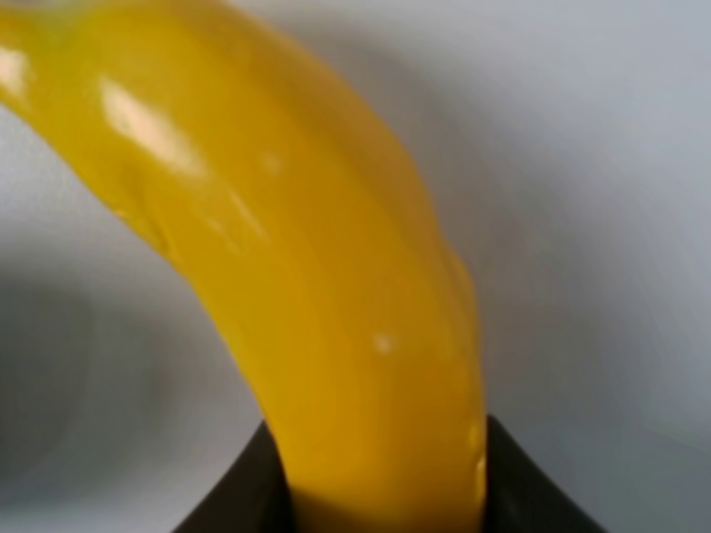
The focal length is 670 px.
Question: Give me the range from the camera to the spot at pixel 552,79.
a) 333 mm
b) 122 mm
c) 202 mm
Answer: b)

Question: Depth-wise, the spot at pixel 680,143 or the spot at pixel 67,515: which comes first?
a) the spot at pixel 680,143
b) the spot at pixel 67,515
Answer: a)

Question: How far from the camera would you say the spot at pixel 494,352 is?
a) 142 mm
b) 263 mm
c) 488 mm
Answer: a)

Question: Estimate how far from the lens the spot at pixel 86,303 is.
a) 137 mm
b) 46 mm
c) 79 mm
d) 236 mm
Answer: a)

Question: Range to the spot at pixel 88,345?
a) 51 mm
b) 71 mm
c) 140 mm
d) 100 mm
Answer: c)

Question: please estimate depth for the spot at pixel 393,121
a) 125 mm
b) 57 mm
Answer: a)

